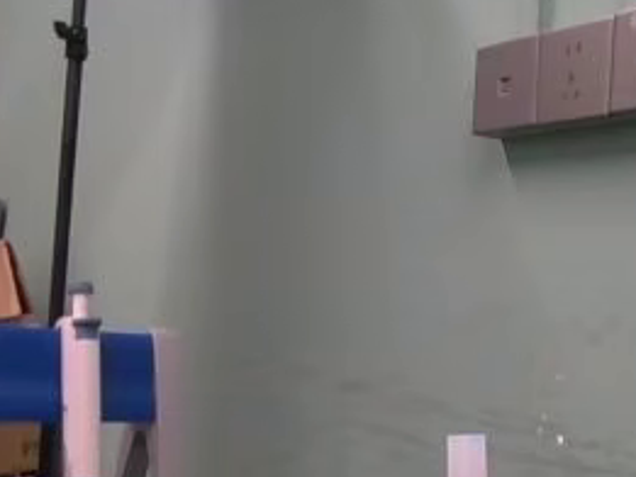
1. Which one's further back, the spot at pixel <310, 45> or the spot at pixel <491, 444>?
The spot at pixel <310, 45>
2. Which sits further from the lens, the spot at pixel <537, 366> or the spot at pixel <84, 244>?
The spot at pixel <84, 244>
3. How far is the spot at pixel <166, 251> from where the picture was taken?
1.63 m
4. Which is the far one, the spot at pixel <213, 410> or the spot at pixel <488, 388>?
The spot at pixel <213, 410>
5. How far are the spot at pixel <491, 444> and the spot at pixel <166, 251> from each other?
0.83 m
